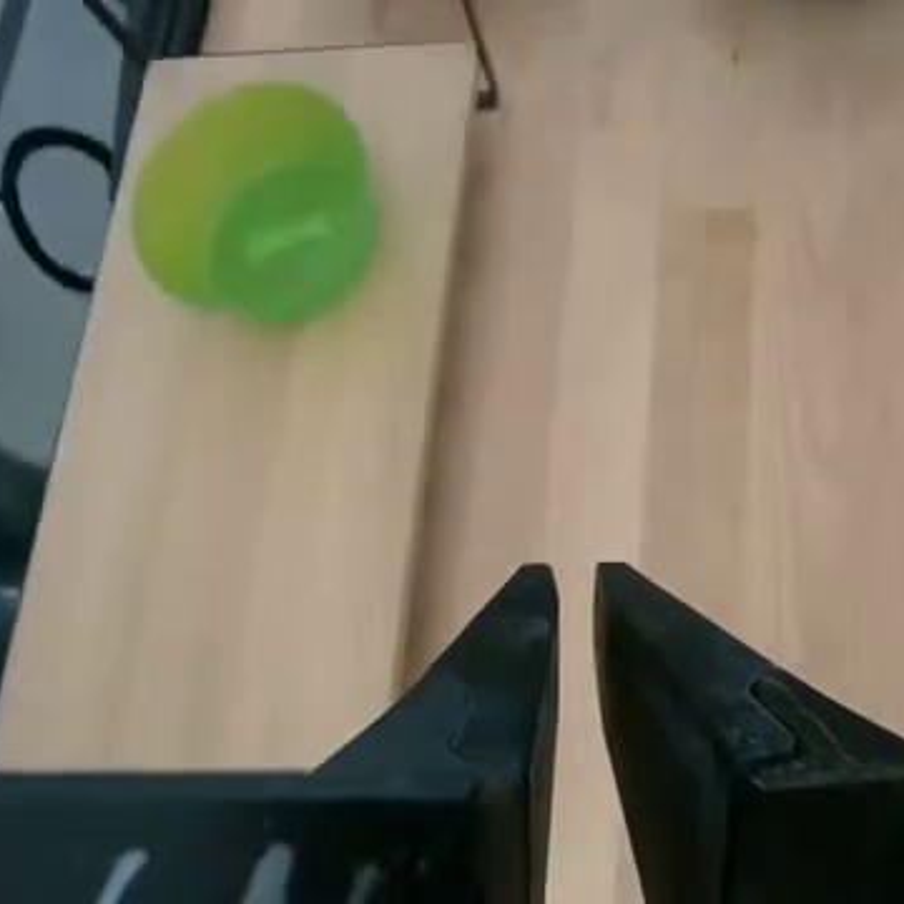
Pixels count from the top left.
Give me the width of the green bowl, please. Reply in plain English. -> The span of the green bowl from edge to edge is 11.5 centimetres.
